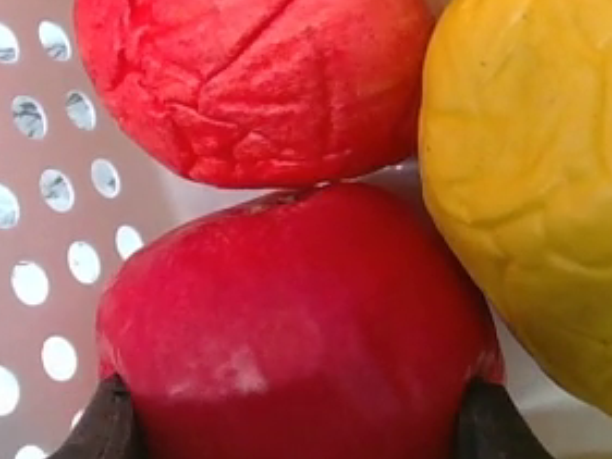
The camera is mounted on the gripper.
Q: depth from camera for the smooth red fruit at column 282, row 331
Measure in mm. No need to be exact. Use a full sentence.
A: The smooth red fruit at column 282, row 331 is at a depth of 119 mm.
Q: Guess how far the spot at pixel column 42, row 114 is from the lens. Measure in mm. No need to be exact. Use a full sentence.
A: Seen from the camera, the spot at pixel column 42, row 114 lies at a depth of 173 mm.
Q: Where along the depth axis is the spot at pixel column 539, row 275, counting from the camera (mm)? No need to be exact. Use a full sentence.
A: From where the picture was taken, the spot at pixel column 539, row 275 is about 109 mm away.
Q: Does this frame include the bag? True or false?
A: false
